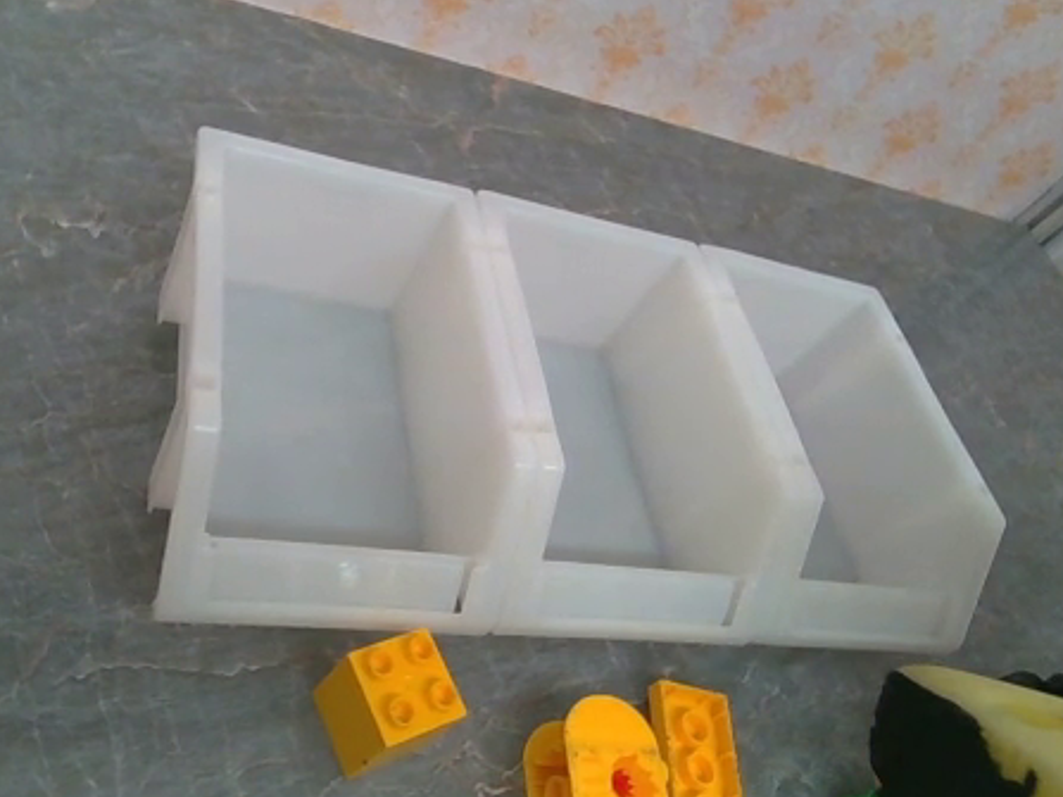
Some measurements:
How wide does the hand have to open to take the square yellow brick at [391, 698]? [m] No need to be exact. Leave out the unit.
0.03
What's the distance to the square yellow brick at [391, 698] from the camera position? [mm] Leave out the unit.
297
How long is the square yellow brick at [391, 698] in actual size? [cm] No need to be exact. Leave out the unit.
5
